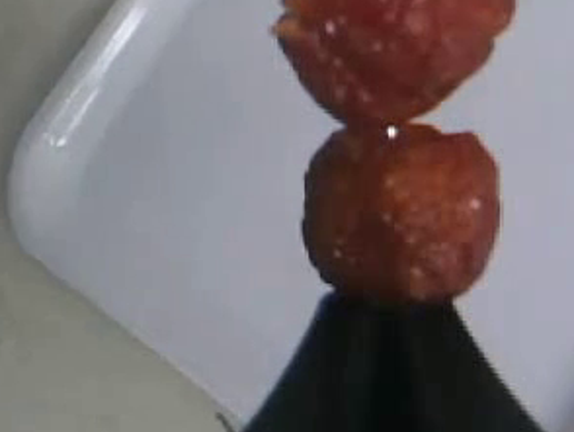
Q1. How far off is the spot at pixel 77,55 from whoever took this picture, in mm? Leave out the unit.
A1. 313

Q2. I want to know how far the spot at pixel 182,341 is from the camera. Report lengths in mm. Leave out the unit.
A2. 264

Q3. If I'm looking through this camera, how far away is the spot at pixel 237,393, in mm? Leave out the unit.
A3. 252

